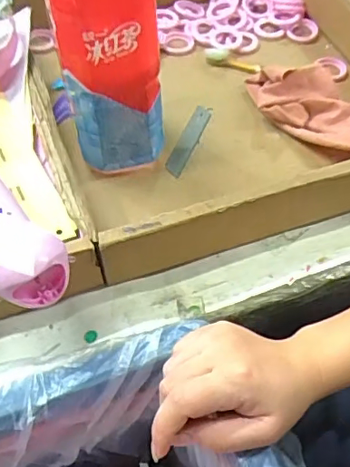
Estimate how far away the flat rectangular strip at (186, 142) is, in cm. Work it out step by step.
Endpoints: (207, 107), (170, 174)
Actual size ≈ 7.5 cm
Size in pixels = √((207 − 170)² + (174 − 107)²) = 77 px
Focal length ≈ 520 px
Depth = focal length × actual size ÷ size in pixels = 520 × 7.5 ÷ 77 = 50.6 cm
